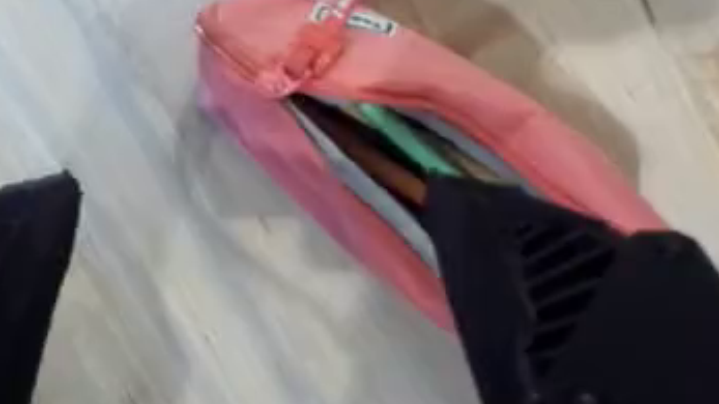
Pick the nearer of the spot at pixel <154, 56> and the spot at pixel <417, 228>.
The spot at pixel <417, 228>, by the look of it.
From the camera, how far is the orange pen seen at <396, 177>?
Somewhere near 0.315 metres.
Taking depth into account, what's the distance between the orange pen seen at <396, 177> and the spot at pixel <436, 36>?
roughly 0.091 metres
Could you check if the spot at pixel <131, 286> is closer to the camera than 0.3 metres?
no
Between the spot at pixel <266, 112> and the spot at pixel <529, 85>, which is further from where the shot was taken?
The spot at pixel <529, 85> is the farther one.
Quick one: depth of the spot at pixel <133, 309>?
Roughly 0.422 metres from the viewpoint.
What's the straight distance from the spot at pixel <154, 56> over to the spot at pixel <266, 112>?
Straight line: 0.112 metres.
